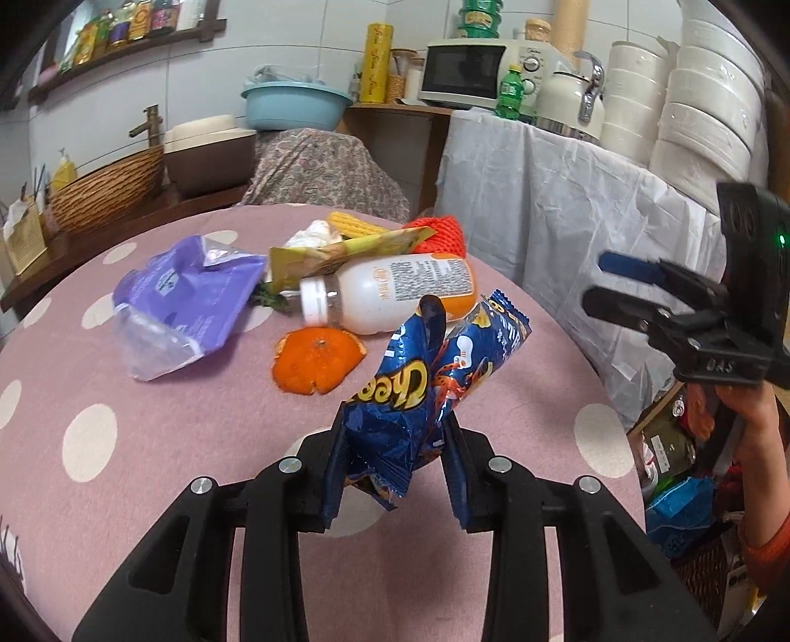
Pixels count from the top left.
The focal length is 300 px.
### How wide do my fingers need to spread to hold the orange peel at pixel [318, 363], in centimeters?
~6.3 centimeters

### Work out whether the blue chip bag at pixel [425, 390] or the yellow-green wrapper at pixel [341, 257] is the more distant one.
the yellow-green wrapper

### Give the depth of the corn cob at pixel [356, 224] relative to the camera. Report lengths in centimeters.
~32.1 centimeters

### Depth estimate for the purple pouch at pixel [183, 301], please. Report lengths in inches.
~8.5 inches

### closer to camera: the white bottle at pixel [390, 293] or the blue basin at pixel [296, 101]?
the white bottle

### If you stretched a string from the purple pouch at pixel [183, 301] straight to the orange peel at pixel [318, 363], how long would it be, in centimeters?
~14.2 centimeters

